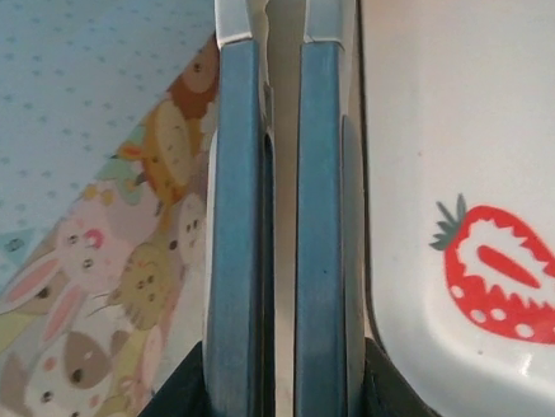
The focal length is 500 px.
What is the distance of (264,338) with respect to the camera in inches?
3.10

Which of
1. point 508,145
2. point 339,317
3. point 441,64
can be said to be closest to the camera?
point 339,317

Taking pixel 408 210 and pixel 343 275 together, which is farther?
pixel 408 210

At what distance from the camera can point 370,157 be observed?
0.21m

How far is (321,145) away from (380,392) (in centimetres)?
3.8

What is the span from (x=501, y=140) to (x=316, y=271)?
4.86 inches

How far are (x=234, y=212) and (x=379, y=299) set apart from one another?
6.02 inches

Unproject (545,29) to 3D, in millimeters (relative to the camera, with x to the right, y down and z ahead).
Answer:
(84, -56, 153)

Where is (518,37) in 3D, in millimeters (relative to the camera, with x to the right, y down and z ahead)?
(79, -56, 161)

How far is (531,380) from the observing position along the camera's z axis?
6.70 inches

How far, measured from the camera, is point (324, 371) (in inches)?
2.85

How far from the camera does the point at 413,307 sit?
0.21 metres

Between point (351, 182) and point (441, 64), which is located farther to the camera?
point (441, 64)

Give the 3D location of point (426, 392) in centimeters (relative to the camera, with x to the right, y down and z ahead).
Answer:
(6.0, 7.4, 20.2)

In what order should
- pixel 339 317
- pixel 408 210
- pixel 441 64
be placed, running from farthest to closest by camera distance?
pixel 408 210 > pixel 441 64 > pixel 339 317

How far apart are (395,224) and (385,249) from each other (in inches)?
0.48

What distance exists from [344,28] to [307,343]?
54 millimetres

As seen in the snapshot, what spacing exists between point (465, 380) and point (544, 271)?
2.27 inches

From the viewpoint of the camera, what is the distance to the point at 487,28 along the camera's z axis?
17.1 cm

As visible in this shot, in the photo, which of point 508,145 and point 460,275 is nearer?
point 508,145

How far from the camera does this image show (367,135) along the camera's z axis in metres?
0.21

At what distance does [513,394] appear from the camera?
177 millimetres

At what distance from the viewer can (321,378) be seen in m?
0.07
